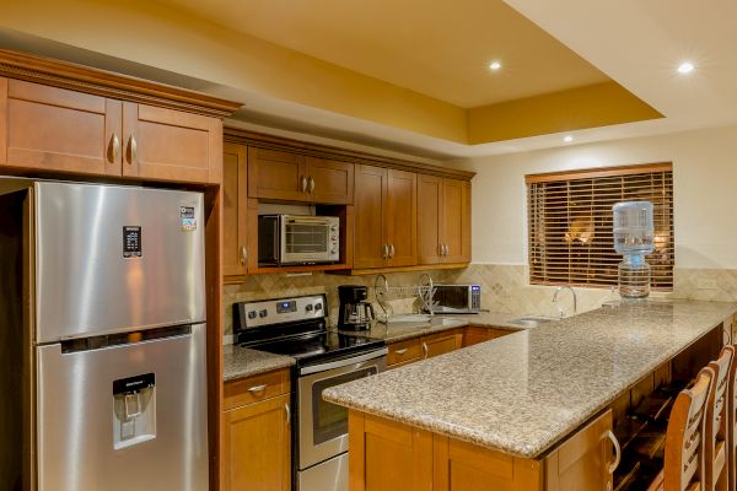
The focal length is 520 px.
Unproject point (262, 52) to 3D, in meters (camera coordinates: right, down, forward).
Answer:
(-0.55, -1.00, 2.69)

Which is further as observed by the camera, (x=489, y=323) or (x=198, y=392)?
(x=489, y=323)

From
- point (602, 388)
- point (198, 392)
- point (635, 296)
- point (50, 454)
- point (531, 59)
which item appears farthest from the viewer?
point (635, 296)

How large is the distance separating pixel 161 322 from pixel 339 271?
1.66 meters

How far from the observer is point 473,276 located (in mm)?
4824

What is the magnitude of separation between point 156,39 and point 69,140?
624 mm

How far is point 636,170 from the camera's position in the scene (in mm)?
3920

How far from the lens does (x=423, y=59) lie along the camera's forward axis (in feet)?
9.98

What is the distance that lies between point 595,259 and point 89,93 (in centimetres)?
370

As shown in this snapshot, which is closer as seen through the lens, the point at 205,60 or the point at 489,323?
the point at 205,60

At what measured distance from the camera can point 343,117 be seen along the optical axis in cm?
318

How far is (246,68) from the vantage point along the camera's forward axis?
8.59 ft

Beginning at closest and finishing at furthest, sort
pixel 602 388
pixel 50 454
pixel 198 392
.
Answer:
pixel 602 388
pixel 50 454
pixel 198 392

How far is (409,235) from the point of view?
4094mm

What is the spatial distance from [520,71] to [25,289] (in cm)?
287

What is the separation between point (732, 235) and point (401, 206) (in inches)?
90.1

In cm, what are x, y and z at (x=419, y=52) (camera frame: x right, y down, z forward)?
(29, -108, 292)

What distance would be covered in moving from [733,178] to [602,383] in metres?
2.70

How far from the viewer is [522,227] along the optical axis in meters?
4.53

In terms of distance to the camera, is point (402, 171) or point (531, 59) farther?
point (402, 171)

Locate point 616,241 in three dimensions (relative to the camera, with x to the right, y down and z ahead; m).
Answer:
(1.86, -0.03, 3.93)

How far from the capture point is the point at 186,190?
7.79 ft

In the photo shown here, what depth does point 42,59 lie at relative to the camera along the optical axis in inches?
73.3
